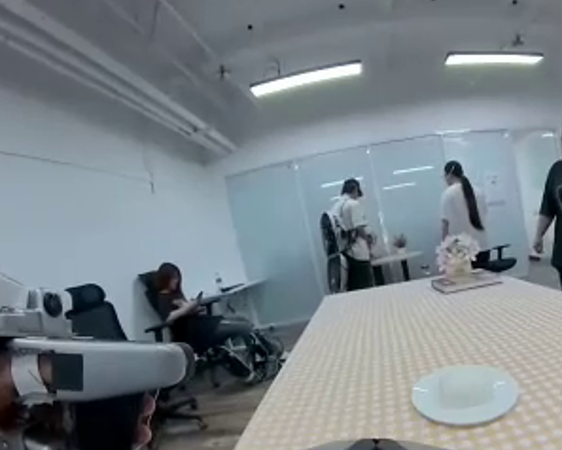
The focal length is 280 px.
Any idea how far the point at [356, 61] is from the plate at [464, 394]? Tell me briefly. Just about 3.31 m.
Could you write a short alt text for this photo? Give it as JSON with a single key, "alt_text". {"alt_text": "A tilted view of an office-like room with several people, a table with a checkered cloth in front, and frosted glass panels behind."}
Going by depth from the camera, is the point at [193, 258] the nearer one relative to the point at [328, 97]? yes
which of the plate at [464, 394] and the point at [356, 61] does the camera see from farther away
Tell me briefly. the point at [356, 61]
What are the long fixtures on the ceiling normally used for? Lighting the room
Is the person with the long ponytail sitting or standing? Standing
